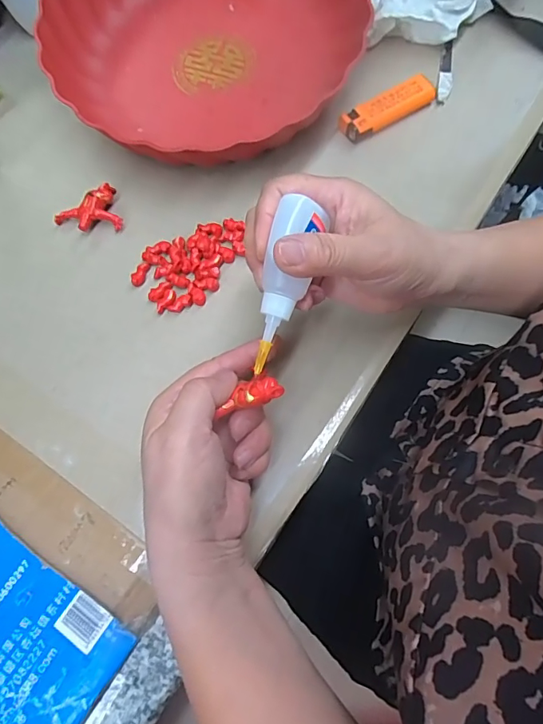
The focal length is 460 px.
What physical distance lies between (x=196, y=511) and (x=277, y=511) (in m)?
0.086

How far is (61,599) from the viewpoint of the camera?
26.9 centimetres

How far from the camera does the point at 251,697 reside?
0.713 ft

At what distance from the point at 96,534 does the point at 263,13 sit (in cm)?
43.9

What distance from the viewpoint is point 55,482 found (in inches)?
11.54

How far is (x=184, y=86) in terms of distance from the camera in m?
0.381

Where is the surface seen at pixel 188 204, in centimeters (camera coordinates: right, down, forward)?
(-6.4, -12.0, 34.9)

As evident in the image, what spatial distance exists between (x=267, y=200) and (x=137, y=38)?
283 mm

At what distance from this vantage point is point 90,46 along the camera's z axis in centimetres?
38.6

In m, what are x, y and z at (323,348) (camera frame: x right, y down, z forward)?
(0.036, -0.009, 0.315)

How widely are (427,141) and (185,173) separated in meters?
0.193

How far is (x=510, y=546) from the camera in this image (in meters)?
0.177

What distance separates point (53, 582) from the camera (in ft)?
0.892

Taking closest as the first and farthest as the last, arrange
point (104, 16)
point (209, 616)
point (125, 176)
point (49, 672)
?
point (209, 616) → point (49, 672) → point (125, 176) → point (104, 16)

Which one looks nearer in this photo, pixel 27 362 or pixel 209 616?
pixel 209 616

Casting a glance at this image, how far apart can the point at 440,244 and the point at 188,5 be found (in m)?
0.339

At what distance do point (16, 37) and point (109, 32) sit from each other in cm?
8.5

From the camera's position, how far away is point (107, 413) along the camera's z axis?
304 mm

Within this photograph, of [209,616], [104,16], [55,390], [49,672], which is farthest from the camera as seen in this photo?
[104,16]

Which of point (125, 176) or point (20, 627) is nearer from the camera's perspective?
point (20, 627)

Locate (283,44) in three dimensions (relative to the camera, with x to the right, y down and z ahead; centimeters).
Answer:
(1.0, -26.6, 38.3)

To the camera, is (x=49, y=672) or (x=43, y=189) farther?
(x=43, y=189)

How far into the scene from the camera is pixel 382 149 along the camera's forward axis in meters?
0.358
